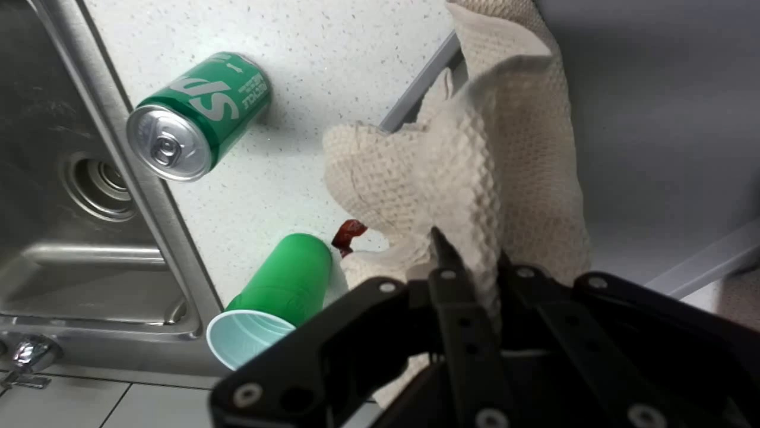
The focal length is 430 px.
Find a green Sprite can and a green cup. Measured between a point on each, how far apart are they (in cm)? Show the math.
Green Sprite can: at (186, 125), depth ~ 25.8 cm
Green cup: at (281, 299), depth ~ 35.0 cm
Gap in the image plane ~ 12.7 cm
Depth gap = 35.0 - 25.8 = 9.2 cm
Straight-line distance = sqrt(gap in the image plane**2 + depth gap**2) = sqrt(12.7**2 + 9.2**2) = 15.7 cm
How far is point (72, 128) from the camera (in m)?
0.563
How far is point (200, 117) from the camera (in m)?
0.262
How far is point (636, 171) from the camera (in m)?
0.338
